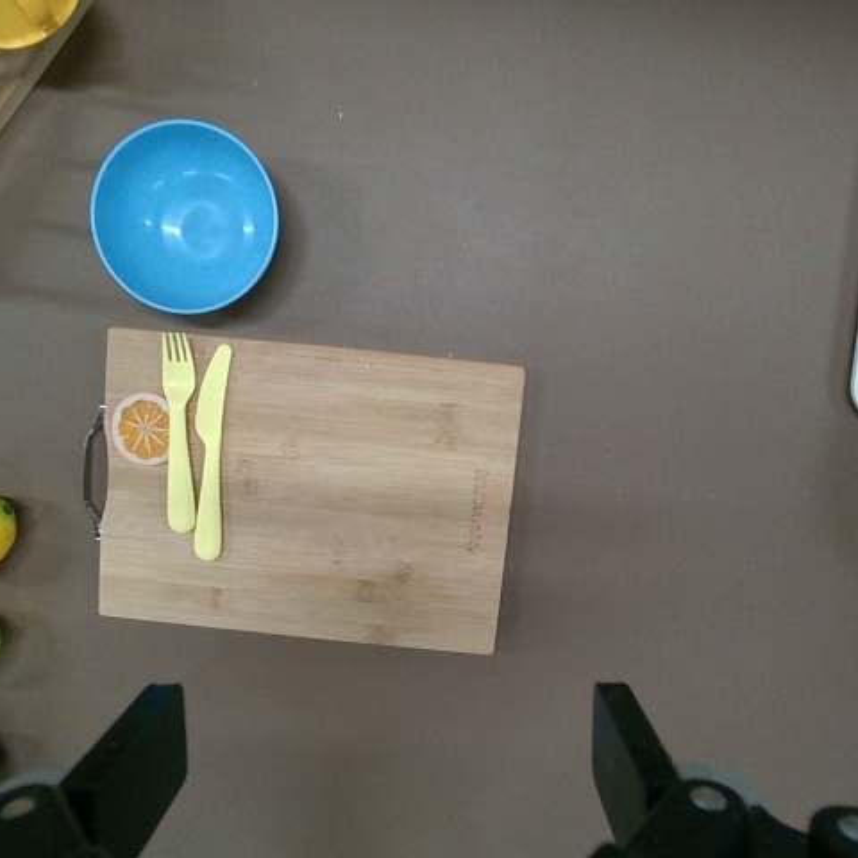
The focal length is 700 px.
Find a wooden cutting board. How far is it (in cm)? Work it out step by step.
Location: (370, 460)
Edge pixels: (110, 471), (508, 511)
Span in the image = √((508 − 110)² + (511 − 471)²) = 400 px
Physical span ≈ 32.2 cm
Depth = focal length × physical span / span in the image = 700 × 32.2 / 400 = 56.4 cm
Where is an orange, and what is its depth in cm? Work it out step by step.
Location: (140, 420)
Edge pixels: (139, 394), (139, 463)
Span in the image = 463 − 394 = 69 px
Physical span ≈ 5.6 cm
Depth = focal length × physical span / span in the image = 700 × 5.6 / 69 = 56.8 cm
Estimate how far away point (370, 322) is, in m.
0.551
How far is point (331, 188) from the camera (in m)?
0.539
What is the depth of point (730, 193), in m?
0.537
